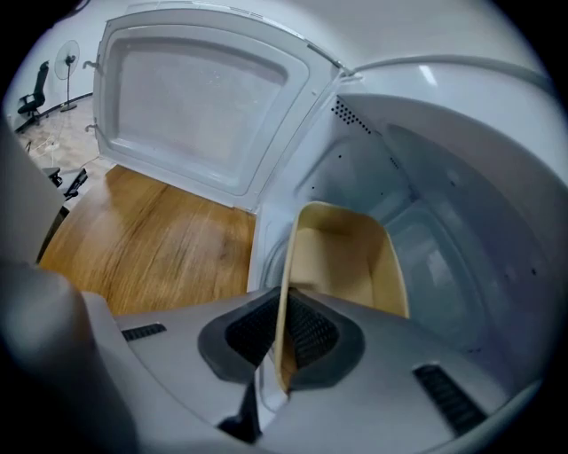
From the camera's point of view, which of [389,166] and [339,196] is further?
[339,196]

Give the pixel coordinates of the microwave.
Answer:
[461, 160]

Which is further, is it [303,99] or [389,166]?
[389,166]

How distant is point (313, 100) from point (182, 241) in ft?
0.763

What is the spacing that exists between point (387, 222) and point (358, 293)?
19.7 cm

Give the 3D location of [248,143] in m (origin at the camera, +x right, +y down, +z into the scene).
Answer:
(-0.047, -0.103, 0.152)

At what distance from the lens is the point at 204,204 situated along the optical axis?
20.6 cm

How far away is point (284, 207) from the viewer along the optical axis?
0.739 ft

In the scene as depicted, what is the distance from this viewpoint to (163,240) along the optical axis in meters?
0.142

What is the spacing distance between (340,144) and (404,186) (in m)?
0.153

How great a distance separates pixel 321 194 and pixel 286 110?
0.475 ft

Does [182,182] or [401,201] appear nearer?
[182,182]

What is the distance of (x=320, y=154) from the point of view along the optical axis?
0.156 m

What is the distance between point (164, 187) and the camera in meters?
0.179

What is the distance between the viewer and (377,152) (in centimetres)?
15.2

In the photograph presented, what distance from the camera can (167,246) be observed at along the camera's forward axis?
14.2 centimetres

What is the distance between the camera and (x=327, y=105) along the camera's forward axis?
0.109m

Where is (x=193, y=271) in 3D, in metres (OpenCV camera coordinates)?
(-0.116, 0.059, 0.144)
